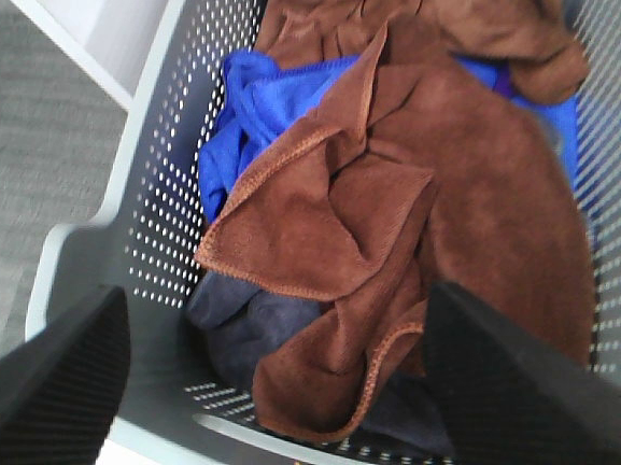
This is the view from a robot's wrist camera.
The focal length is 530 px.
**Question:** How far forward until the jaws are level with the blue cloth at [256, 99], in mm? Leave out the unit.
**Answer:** 263

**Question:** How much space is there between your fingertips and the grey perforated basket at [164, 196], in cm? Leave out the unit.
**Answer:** 23.2

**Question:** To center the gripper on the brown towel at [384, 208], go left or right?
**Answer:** right

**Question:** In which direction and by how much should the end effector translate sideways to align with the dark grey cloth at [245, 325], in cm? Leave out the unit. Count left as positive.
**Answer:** 1.6

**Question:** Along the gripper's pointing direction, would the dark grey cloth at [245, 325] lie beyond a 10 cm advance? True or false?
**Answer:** true

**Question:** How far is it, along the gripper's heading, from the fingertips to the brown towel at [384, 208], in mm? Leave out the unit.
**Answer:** 160

